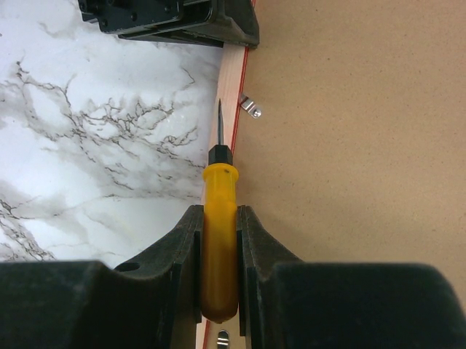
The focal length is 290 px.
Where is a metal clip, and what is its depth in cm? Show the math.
Position in the image: (248, 105)
Edge pixels: (239, 95), (259, 116)
Apparent size = sqrt((259 - 239)^2 + (116 - 95)^2) = 29 px
Actual size ≈ 2.0 cm
Depth = focal length * actual size / apparent size = 290 * 2.0 / 29 = 20.0 cm
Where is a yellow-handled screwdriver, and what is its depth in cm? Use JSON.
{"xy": [219, 254], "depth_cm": 11.3}
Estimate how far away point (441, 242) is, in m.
0.179
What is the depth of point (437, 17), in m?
0.182
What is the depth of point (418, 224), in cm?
18.2
